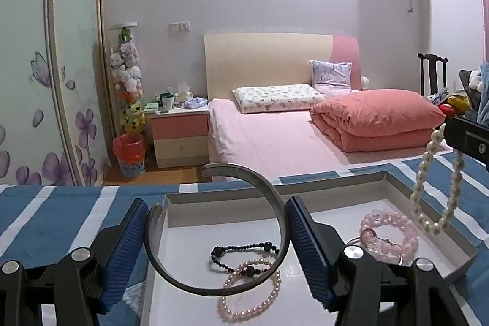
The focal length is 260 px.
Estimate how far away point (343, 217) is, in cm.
29.3
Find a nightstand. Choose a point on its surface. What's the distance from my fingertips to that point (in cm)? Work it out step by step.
Where the fingertips would meet: pixel (216, 203), depth: about 13.1 cm
Nightstand: pixel (179, 130), depth: about 195.7 cm
Ahead = object depth - fingertip depth = 195.7 - 13.1 = 182.6 cm
Right of the fingertips: about -28.2 cm
Down from the fingertips: about -6.9 cm
Straight-line distance = sqrt(ahead^2 + right^2 + down^2) = sqrt(182.6^2 + (-28.2)^2 + (-6.9)^2) = 184.9 cm
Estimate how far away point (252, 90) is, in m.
2.02
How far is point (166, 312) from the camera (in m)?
0.18
